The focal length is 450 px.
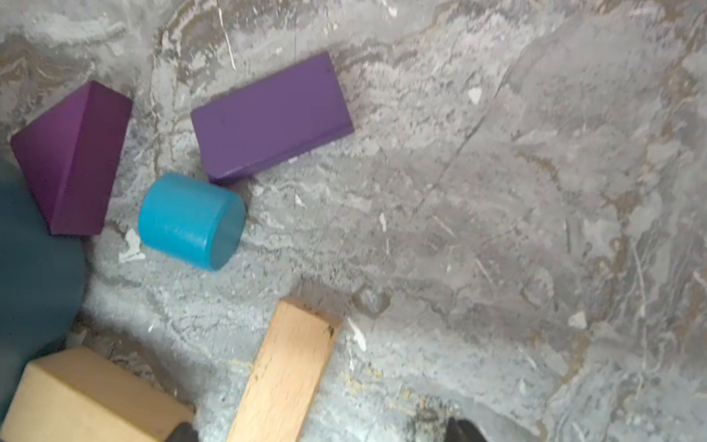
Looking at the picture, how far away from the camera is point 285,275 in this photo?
18.4cm

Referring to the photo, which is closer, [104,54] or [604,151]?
[604,151]

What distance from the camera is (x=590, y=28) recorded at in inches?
6.80

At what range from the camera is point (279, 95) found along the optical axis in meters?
0.172

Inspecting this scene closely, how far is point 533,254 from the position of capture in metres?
0.173

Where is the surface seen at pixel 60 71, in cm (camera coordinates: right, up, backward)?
(-13.9, 6.6, -20.1)

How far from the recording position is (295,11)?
0.187 metres

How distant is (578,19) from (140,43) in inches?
7.28

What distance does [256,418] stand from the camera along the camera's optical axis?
0.169 meters

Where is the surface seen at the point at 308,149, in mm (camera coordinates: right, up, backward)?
(-19, 27, -178)

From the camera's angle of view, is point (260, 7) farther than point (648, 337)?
Yes

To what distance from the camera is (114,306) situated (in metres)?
0.193

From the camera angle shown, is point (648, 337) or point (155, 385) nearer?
point (648, 337)

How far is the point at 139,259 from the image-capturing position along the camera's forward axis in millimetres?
192

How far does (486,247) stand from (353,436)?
0.278ft

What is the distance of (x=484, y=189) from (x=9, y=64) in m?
0.226

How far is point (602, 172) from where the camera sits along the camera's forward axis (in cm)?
17.1

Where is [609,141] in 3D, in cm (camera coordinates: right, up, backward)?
(9.4, 2.8, -17.1)

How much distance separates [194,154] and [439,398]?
13.6 centimetres

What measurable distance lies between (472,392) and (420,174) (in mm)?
79

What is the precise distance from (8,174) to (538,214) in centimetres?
20.3
